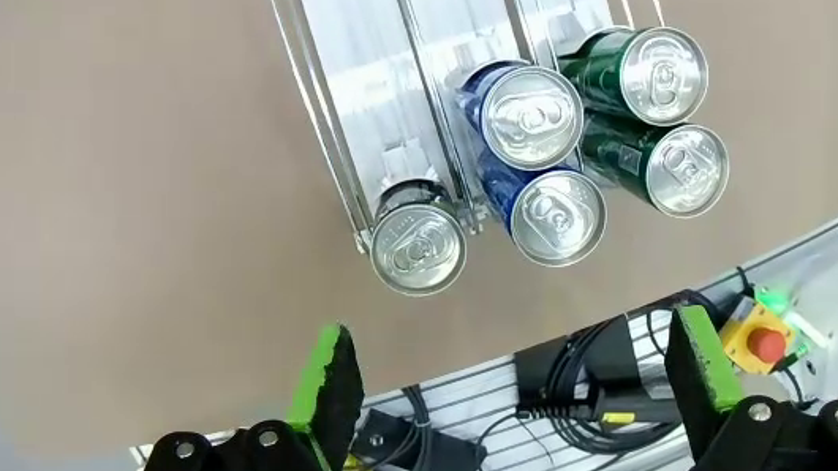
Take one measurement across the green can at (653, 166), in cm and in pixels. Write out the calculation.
Actual span: about 4.1 cm
Endpoints: (649, 202), (658, 127)
Span in pixels = sqrt((658 - 649)^2 + (202 - 127)^2) = 76 px
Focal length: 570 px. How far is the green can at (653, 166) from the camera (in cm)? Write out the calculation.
Depth = focal length * actual span / span in pixels = 570 * 4.1 / 76 = 30.8 cm
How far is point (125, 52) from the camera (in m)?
0.369
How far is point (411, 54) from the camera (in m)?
0.397
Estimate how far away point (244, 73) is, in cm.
38.8
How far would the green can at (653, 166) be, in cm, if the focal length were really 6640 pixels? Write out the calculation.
Depth = focal length * actual span / span in pixels = 6640 * 4.1 / 76 = 358.2 cm
